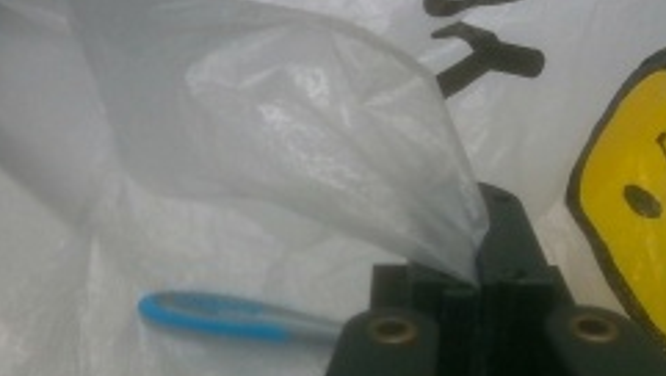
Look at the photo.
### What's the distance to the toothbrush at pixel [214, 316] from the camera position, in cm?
About 20.4 centimetres

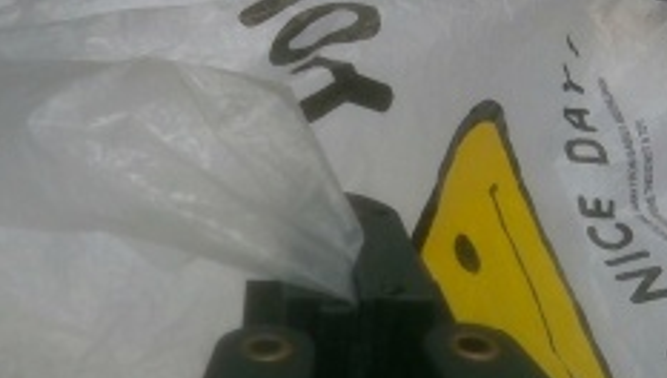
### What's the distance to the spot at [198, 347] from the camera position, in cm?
About 21.3 centimetres

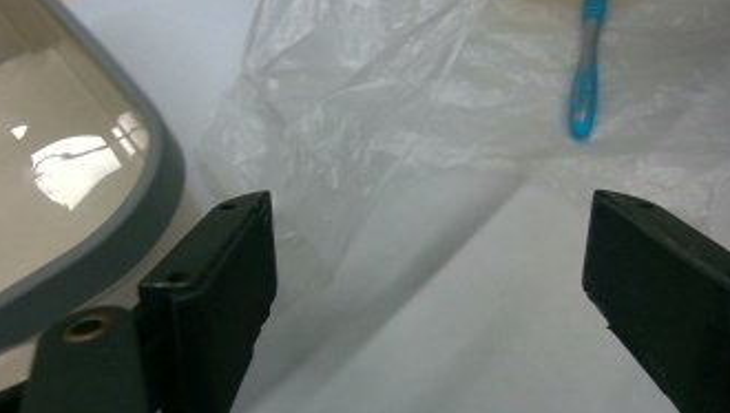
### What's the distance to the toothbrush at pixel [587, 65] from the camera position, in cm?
About 24.9 centimetres

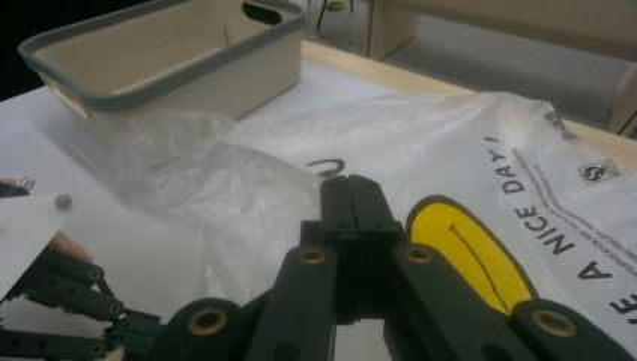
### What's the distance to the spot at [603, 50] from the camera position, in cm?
About 122.9 centimetres

